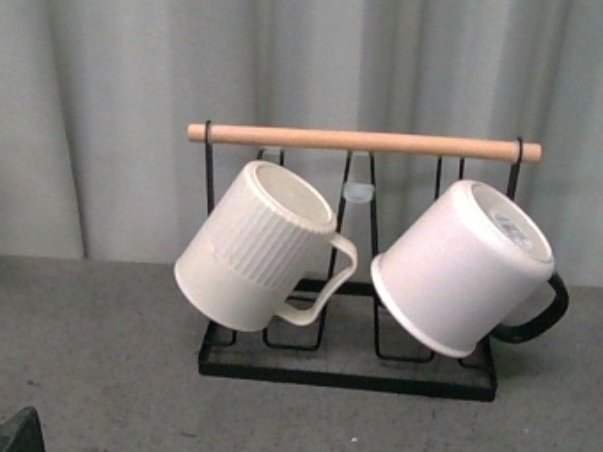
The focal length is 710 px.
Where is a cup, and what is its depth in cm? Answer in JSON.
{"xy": [270, 227], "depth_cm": 45.8}
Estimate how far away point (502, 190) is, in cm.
53.0
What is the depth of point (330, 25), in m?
0.57
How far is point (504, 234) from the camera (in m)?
0.43
